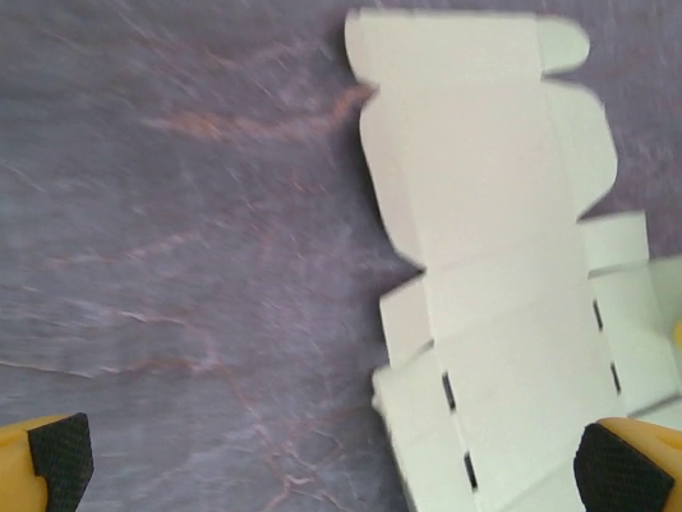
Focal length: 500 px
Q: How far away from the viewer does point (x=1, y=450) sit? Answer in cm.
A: 7.4 centimetres
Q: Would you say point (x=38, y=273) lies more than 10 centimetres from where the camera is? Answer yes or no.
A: Yes
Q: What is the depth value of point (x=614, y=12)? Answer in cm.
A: 39.8 centimetres
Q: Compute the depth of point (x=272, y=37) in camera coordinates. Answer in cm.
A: 23.8 centimetres
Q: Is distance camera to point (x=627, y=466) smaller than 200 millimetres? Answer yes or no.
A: Yes
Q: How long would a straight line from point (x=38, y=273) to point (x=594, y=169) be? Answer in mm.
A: 353 millimetres
